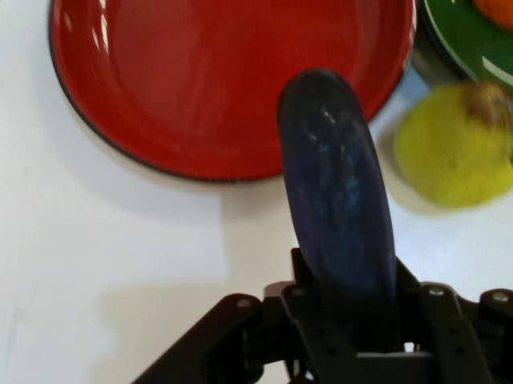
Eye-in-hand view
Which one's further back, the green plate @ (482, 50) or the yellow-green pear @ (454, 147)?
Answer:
green plate
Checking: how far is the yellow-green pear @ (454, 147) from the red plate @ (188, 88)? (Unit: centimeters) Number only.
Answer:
18.4
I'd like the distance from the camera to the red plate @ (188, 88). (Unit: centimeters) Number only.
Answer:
34.9
